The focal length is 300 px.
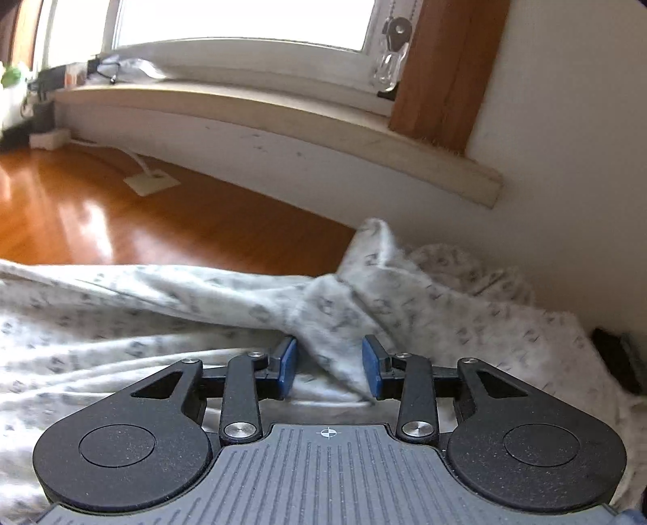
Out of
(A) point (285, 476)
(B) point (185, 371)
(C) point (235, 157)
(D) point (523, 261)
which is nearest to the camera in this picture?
(A) point (285, 476)

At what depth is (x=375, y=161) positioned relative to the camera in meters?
0.260

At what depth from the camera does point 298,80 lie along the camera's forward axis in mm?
343

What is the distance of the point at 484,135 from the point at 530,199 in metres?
0.075

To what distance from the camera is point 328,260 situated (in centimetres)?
27.8

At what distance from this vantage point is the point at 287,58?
332 millimetres

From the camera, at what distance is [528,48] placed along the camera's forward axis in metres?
0.168

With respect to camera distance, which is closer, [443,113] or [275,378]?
[275,378]

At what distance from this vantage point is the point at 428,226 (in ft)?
0.968

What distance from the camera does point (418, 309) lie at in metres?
0.179

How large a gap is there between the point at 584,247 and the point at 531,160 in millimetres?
109

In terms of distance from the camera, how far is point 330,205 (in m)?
0.326

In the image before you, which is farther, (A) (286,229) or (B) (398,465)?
(A) (286,229)

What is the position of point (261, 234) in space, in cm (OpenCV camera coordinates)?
(-6.8, -3.4, 29.4)

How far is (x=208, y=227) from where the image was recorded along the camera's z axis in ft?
0.938

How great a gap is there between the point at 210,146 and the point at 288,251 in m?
0.193

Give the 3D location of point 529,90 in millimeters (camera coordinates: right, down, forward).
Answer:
(174, -157, 189)

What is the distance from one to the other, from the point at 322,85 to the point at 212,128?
14.9cm

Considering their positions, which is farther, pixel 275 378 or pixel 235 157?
pixel 235 157

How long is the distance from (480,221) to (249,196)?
0.258 m

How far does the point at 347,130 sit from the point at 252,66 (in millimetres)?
235

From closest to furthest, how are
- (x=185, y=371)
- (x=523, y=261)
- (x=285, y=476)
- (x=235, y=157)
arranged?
(x=285, y=476), (x=185, y=371), (x=523, y=261), (x=235, y=157)

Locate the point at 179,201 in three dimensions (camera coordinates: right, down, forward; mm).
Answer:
(-172, -78, 312)
